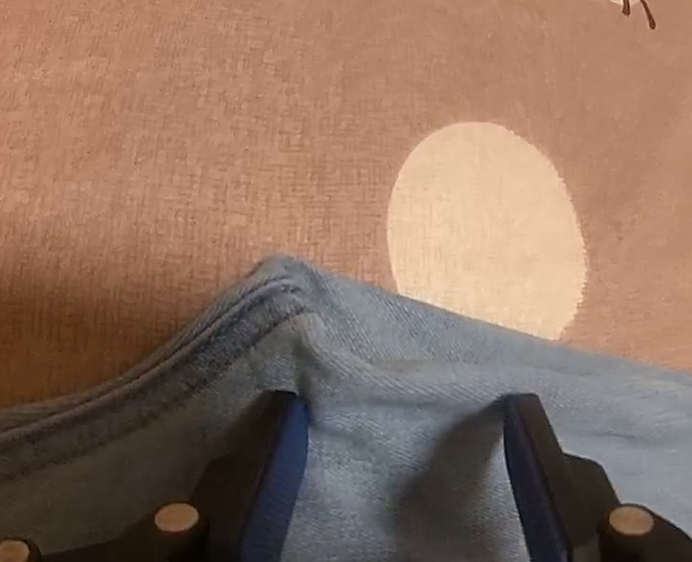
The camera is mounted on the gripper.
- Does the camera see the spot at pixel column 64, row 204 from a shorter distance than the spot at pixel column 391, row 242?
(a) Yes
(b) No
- a
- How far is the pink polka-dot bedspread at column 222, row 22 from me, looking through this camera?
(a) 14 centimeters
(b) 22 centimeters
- a
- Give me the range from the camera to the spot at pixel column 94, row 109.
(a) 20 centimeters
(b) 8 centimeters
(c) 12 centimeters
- c
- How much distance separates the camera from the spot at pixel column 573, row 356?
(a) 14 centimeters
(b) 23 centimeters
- a
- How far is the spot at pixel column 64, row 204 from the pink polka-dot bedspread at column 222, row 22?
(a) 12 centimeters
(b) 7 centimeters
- b
